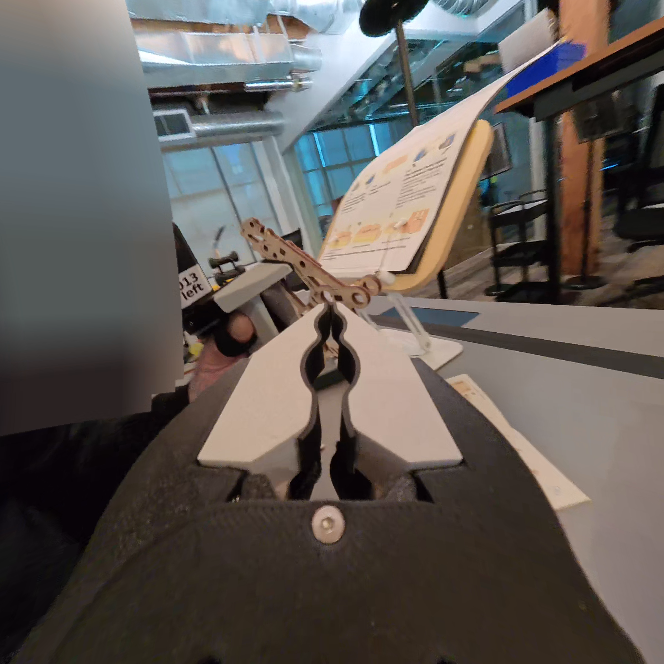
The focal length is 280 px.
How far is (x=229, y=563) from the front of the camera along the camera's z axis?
0.045 meters

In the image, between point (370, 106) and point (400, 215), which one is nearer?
point (400, 215)

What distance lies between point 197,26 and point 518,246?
3.777m

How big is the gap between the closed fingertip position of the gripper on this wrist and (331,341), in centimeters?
2.3

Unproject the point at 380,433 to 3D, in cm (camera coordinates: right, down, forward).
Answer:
(1.2, 2.6, 7.0)

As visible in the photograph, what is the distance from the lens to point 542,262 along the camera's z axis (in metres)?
1.739

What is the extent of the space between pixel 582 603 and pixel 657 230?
1.884 m

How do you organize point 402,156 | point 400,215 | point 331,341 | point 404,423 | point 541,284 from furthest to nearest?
point 541,284 > point 402,156 > point 400,215 > point 331,341 > point 404,423

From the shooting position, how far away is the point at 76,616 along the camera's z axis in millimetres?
42

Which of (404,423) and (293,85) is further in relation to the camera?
(293,85)

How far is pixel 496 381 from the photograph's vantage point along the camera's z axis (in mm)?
372

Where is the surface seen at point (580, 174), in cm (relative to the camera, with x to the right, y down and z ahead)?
(177.1, -112.2, 198.8)

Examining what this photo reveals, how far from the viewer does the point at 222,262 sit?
1397 mm

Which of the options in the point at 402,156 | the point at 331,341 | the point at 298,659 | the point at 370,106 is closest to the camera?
the point at 298,659

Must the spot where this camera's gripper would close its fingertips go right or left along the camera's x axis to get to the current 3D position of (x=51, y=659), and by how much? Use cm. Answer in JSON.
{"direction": "left", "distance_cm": 3.9}

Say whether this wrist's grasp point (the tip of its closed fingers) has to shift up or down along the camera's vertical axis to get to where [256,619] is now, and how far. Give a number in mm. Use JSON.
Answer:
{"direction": "down", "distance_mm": 56}

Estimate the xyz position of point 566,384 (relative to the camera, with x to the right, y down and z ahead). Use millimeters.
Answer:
(279, 63, 332)

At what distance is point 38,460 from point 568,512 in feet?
1.573

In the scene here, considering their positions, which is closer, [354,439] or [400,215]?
[354,439]

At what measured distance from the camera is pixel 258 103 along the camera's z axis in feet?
15.385

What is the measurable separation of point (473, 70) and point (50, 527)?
588.8cm

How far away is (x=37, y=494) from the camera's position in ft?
0.891

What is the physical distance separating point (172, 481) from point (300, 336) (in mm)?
59

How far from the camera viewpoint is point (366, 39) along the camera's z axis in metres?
2.865

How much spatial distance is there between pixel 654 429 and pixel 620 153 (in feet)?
14.748

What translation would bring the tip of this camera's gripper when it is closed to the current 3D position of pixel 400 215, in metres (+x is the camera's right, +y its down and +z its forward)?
(0.101, -0.156, 0.256)

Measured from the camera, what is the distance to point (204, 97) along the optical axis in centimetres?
393.9
